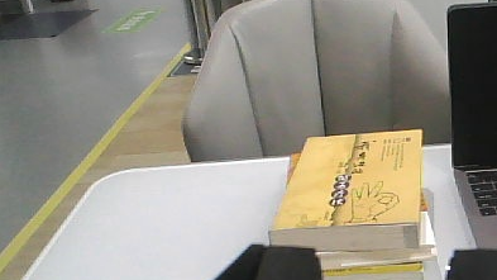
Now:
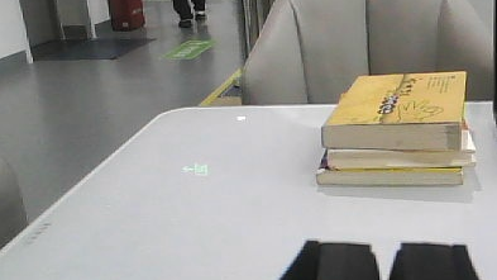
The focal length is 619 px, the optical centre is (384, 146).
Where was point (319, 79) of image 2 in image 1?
[269, 114]
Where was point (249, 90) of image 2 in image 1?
[195, 135]
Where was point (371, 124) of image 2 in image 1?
[322, 227]
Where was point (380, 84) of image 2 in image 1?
[330, 151]
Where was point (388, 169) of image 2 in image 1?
[344, 269]
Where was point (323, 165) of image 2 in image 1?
hidden
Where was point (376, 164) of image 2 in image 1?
[330, 265]
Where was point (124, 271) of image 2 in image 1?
out of view
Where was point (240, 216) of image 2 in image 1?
out of view
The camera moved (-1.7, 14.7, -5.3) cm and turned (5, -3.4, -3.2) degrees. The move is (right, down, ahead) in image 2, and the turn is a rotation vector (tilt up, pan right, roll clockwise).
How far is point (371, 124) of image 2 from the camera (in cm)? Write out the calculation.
In image 1: (322, 227)
Lens distortion: small
Corrected for the turn = (322, 227) rotated by (-5, 3.4, 3.2) degrees = (352, 280)
Shift in y = 280 - 124 = 156 px
Pixels from centre = 280 - 146 = 134 px
Depth = (focal length * move down - pixels from centre * move ahead) / shift = (619 * 14.7 - 134 * (-5.3)) / 156 = (9099.3 - (-710.2)) / 156 = 9809.5 / 156 = 62.9 cm
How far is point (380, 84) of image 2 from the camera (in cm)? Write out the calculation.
In image 1: (330, 151)
Lens distortion: small
Corrected for the turn = (330, 151) rotated by (-5, 3.4, 3.2) degrees = (365, 203)
Shift in y = 203 - 84 = 119 px
Pixels from centre = 203 - 146 = 57 px
Depth = (focal length * move down - pixels from centre * move ahead) / shift = (619 * 14.7 - 57 * (-5.3)) / 119 = (9099.3 - (-302.1)) / 119 = 9401.4 / 119 = 79.0 cm
